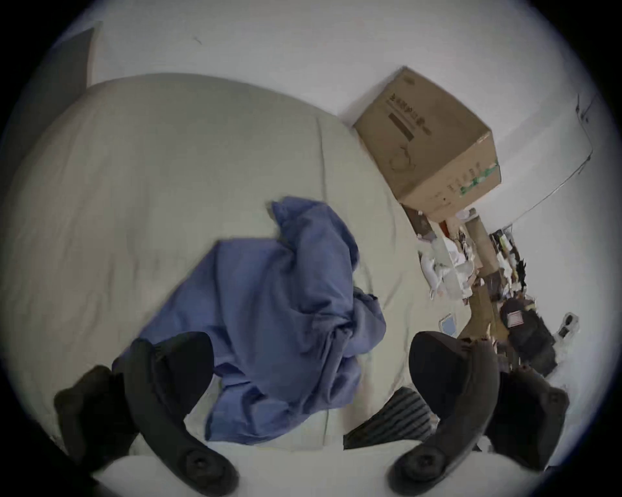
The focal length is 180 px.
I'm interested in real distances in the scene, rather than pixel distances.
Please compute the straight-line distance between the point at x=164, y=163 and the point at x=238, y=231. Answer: That's roughly 8.3 in.
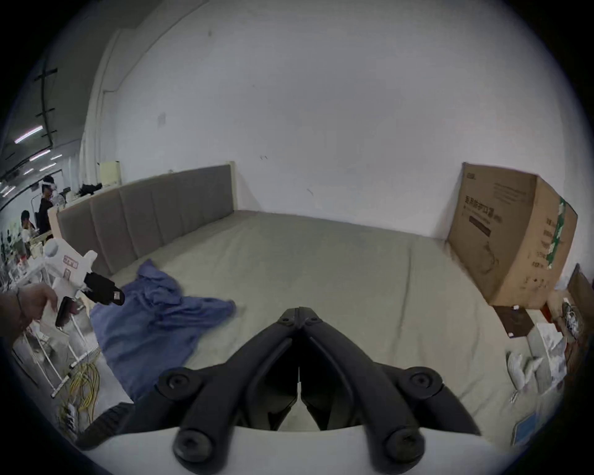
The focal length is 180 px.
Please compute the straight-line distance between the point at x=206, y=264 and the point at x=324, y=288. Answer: That's roughly 17.6 in.
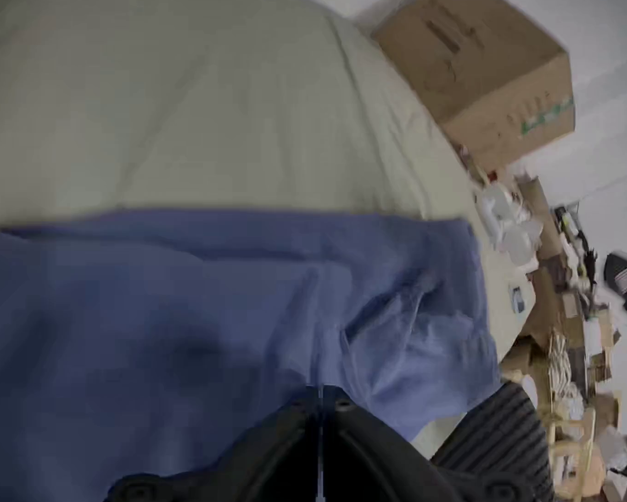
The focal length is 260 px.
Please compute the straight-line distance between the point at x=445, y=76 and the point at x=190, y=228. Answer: That's roughly 34.2 in.
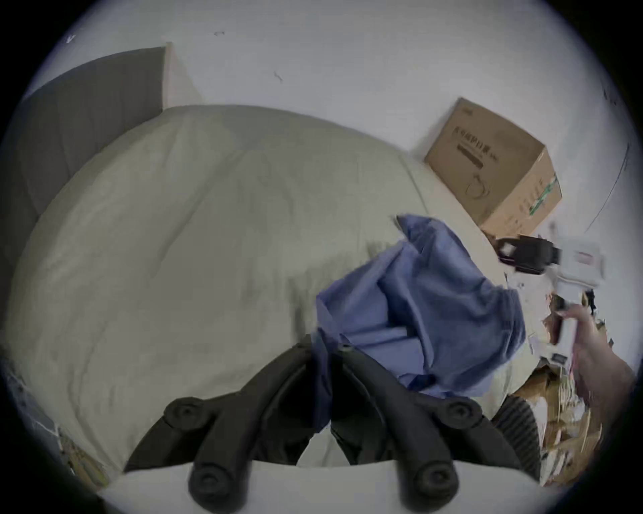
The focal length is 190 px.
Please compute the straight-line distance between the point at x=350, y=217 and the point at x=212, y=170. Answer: That's roughly 10.9 in.
